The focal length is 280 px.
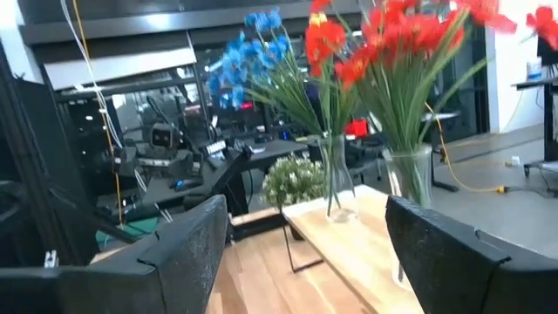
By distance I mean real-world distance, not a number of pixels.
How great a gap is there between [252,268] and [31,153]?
1.886ft

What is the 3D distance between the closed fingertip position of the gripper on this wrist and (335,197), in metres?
0.376

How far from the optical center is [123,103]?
3306 mm

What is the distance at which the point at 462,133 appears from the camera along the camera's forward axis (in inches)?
190.81

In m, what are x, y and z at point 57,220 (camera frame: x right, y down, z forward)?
(-0.550, 0.153, 0.679)

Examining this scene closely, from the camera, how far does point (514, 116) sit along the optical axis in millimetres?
4496

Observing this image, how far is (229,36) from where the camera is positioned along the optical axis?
3518mm

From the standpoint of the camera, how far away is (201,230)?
79 mm

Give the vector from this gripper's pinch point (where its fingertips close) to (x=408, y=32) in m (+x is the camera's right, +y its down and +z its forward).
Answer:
(0.089, -0.118, 0.116)

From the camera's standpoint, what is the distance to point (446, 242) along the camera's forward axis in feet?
0.236

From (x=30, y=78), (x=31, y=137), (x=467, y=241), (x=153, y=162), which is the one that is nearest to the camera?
(x=467, y=241)

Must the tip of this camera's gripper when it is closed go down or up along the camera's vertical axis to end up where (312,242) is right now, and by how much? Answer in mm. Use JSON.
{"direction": "down", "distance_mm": 109}

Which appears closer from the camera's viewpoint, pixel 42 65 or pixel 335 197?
pixel 335 197

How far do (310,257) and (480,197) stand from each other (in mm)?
2707

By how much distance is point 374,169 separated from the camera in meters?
3.686

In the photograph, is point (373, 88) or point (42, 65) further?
point (42, 65)

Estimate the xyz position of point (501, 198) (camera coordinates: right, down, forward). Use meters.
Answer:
(1.996, 0.380, 2.576)

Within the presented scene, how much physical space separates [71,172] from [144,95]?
1171 mm

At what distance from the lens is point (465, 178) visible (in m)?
3.145

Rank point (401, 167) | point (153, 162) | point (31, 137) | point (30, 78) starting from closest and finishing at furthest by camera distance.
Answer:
1. point (401, 167)
2. point (153, 162)
3. point (31, 137)
4. point (30, 78)

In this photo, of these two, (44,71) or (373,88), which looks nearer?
(373,88)

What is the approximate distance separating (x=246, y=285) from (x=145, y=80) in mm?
3349

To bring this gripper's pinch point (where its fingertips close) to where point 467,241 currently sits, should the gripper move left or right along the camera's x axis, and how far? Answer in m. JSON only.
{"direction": "right", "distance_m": 0.034}

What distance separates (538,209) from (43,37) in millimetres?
4879

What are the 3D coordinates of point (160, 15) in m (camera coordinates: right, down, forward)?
(-1.408, -1.612, 3.191)

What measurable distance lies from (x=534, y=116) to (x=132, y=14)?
5.778 meters

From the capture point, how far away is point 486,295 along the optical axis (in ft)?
0.199
